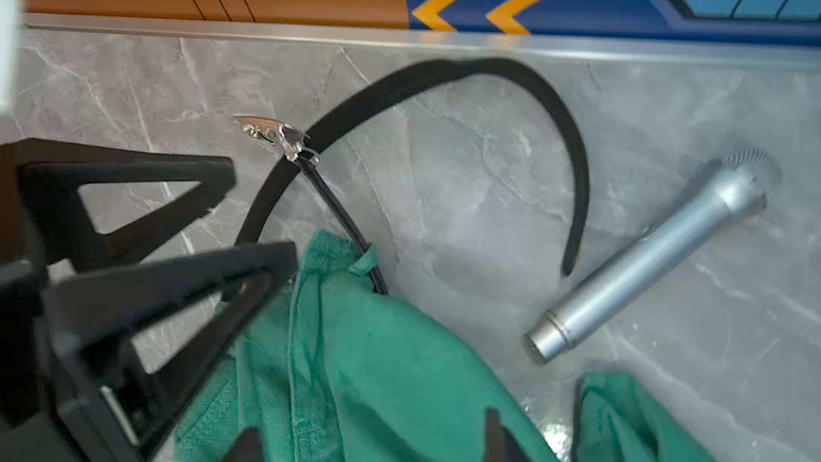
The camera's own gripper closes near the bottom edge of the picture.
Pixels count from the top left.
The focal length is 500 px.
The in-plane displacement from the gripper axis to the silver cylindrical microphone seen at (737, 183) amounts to 27.6 cm to the right and 9.1 cm down.
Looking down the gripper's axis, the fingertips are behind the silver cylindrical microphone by 27.7 cm.
